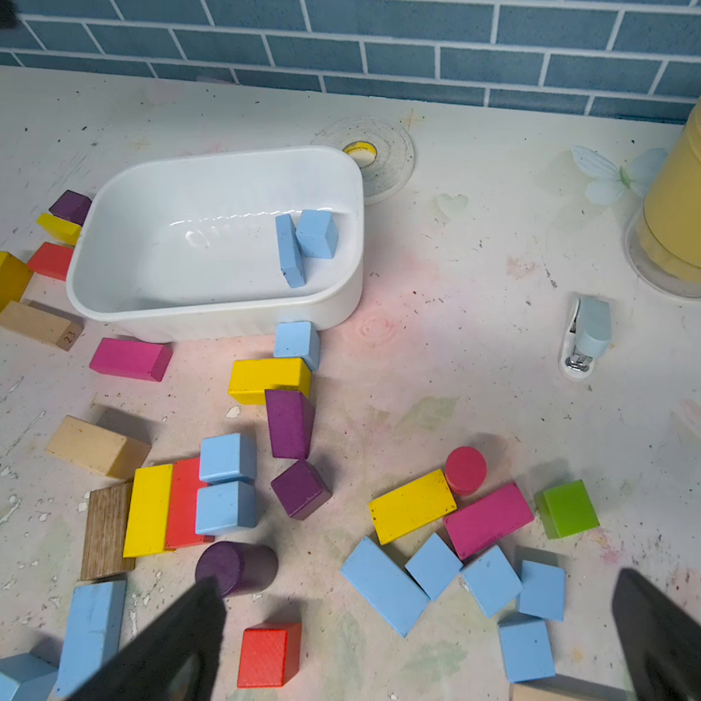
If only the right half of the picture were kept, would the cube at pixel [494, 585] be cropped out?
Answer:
no
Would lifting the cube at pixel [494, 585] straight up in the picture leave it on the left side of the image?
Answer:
no
